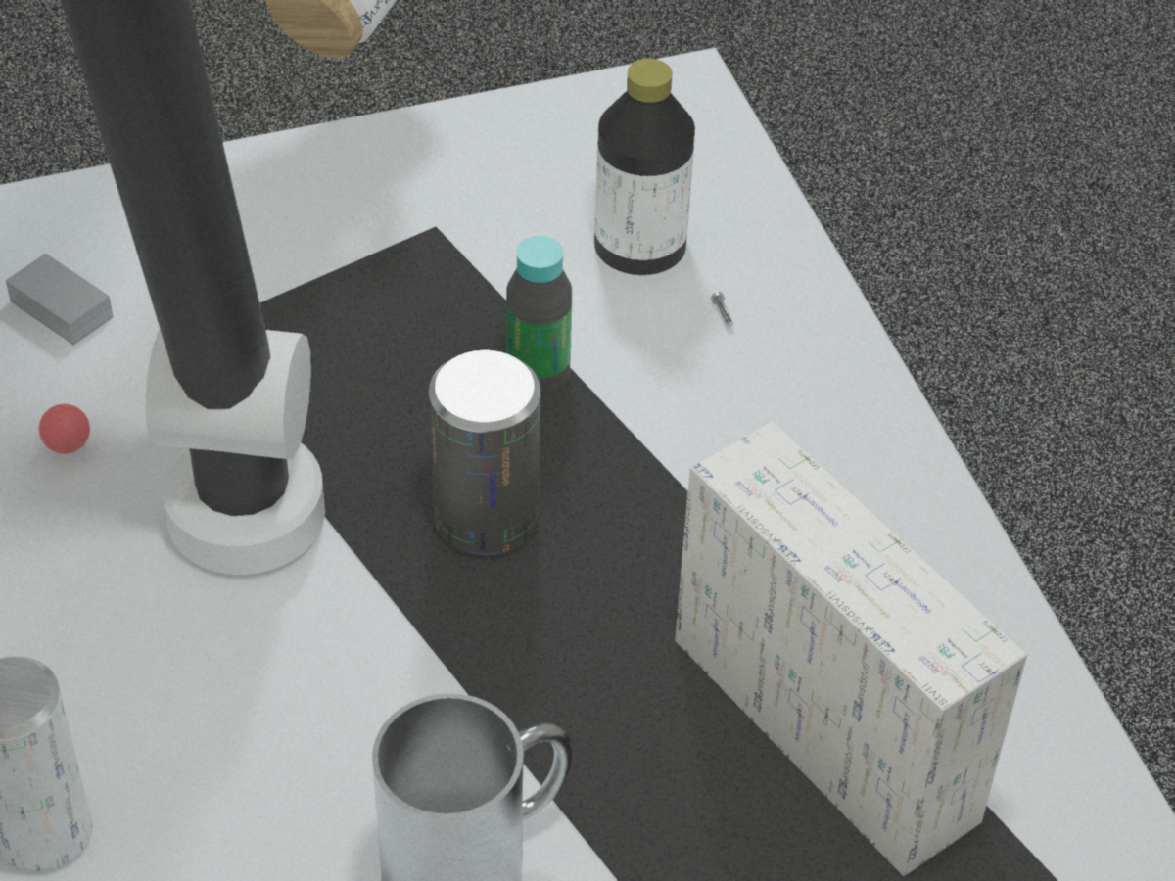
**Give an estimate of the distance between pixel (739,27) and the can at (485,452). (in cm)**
Approx. 177 cm.

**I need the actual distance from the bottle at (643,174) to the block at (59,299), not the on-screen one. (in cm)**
Approx. 40 cm.

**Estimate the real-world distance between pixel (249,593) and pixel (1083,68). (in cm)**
Approx. 187 cm.

